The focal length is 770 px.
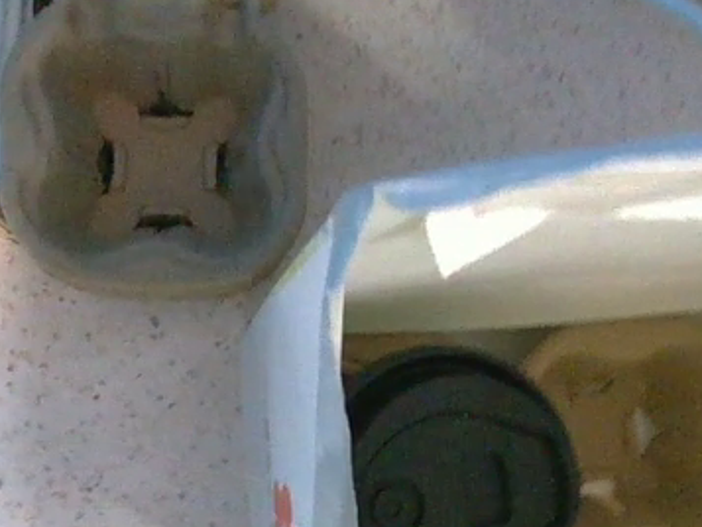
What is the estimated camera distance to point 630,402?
34.9cm

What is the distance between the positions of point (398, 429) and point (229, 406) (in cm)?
14.3

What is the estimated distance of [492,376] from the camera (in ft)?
0.739

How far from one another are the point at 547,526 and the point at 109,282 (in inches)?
6.36

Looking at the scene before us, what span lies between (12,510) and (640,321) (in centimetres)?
28.4

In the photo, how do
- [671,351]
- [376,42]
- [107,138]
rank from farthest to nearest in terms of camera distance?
[376,42] → [671,351] → [107,138]

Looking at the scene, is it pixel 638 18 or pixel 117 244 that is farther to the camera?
pixel 638 18

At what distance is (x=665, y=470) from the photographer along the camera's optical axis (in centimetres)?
33.8

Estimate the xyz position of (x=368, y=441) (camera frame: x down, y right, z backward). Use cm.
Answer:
(5.0, 0.5, -21.0)

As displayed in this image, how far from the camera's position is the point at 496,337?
35.2cm

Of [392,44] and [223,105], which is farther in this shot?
[392,44]

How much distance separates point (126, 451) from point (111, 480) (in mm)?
14

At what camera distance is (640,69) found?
0.393m

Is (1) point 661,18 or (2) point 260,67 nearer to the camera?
(2) point 260,67

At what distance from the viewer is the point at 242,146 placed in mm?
292

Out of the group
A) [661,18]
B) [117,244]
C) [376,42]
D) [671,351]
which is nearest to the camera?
[117,244]

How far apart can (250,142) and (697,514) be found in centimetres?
23.7

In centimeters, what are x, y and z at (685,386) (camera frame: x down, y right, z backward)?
(5.4, 14.7, -33.5)

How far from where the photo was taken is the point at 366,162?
363 millimetres

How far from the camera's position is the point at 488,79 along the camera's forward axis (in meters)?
0.379

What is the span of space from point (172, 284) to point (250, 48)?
0.091 metres

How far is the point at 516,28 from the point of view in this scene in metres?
0.385

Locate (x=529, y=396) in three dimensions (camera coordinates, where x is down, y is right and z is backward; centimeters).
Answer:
(4.0, 5.3, -22.6)
